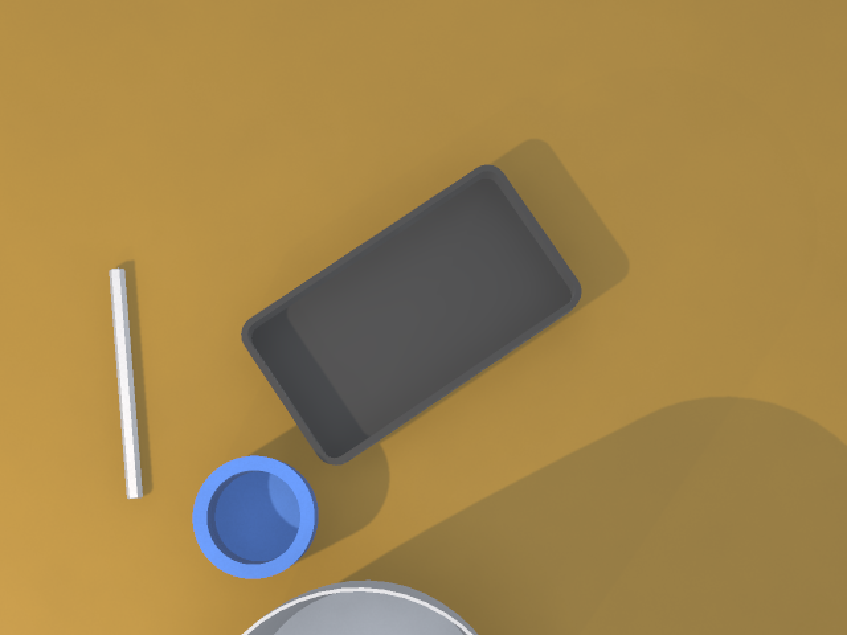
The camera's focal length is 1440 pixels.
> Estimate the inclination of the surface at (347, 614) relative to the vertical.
90 degrees
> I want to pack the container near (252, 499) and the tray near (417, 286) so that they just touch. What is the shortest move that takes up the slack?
9mm
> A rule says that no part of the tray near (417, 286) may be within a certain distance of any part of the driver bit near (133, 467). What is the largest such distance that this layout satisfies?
42mm
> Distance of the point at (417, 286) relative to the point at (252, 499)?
98mm
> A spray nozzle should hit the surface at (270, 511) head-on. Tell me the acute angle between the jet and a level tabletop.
90 degrees
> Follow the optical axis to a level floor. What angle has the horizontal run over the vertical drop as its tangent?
7 degrees
